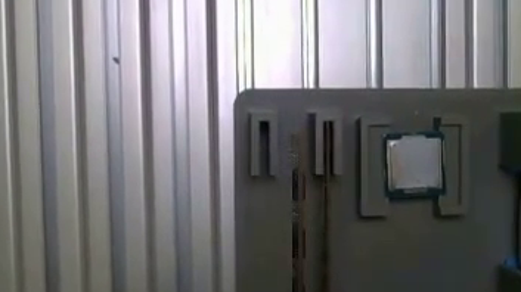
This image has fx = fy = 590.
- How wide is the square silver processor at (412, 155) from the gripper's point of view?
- The true width of the square silver processor at (412, 155) is 0.032 m.
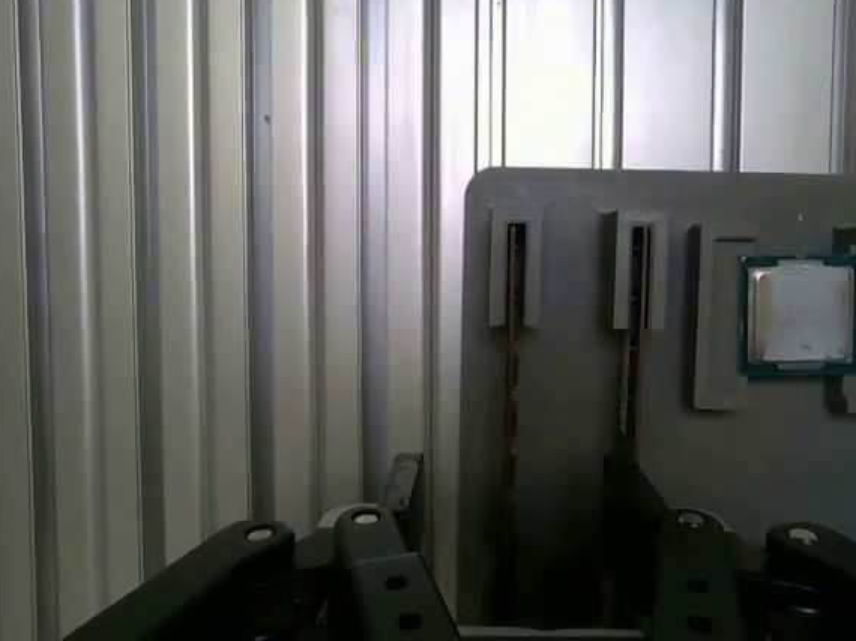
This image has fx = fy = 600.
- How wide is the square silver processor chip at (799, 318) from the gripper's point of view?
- The true width of the square silver processor chip at (799, 318) is 0.032 m.
